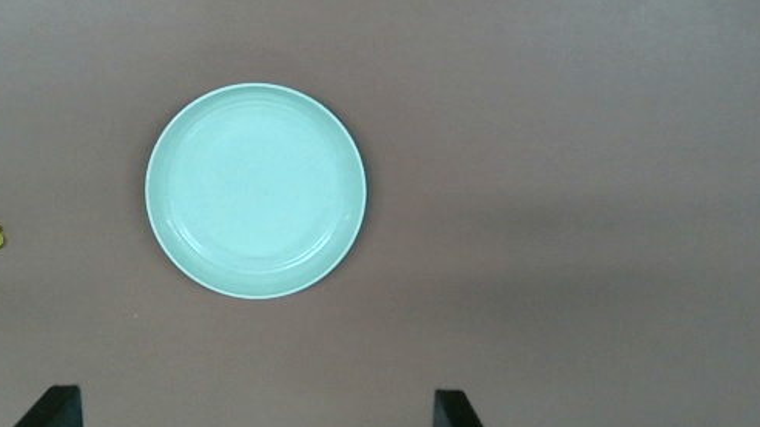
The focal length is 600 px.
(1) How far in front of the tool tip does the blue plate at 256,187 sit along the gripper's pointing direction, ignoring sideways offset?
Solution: The blue plate at 256,187: 39.7 cm.
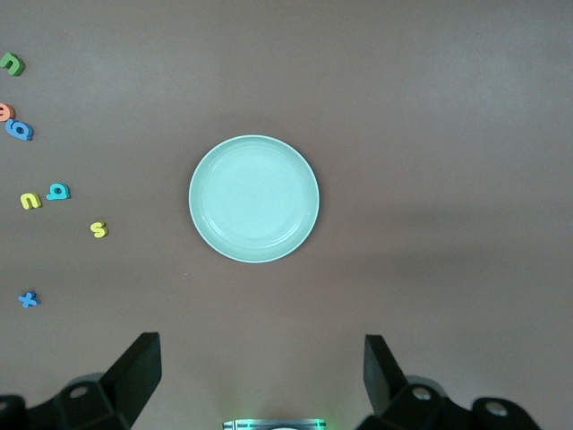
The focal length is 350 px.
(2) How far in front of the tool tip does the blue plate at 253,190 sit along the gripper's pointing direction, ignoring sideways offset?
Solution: The blue plate at 253,190: 39.0 cm.
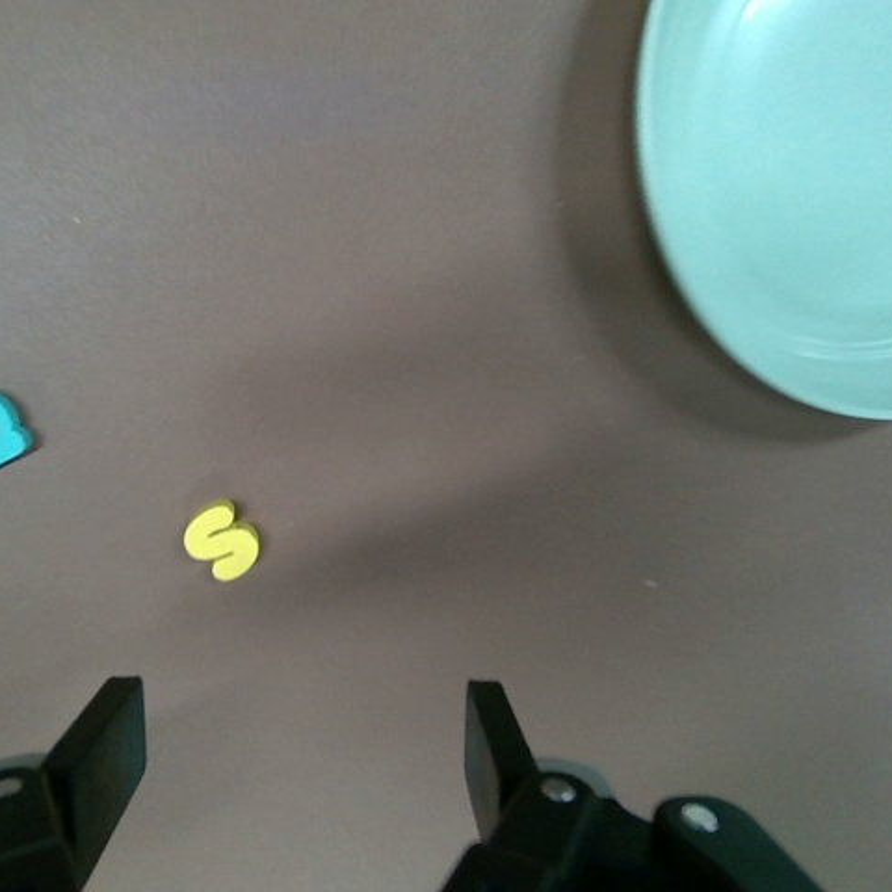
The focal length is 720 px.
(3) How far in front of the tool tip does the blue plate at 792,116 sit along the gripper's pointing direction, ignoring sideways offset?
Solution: The blue plate at 792,116: 7.7 cm.
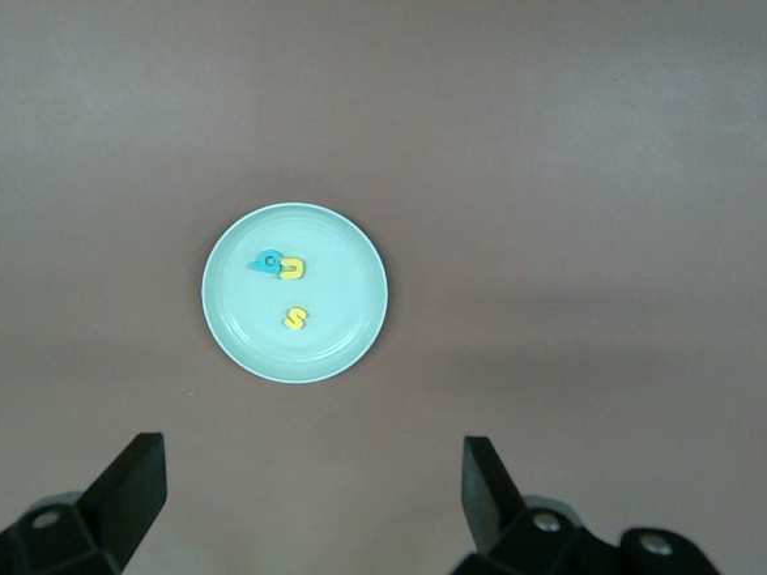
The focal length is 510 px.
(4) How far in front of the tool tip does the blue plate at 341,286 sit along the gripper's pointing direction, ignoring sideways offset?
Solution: The blue plate at 341,286: 39.8 cm.
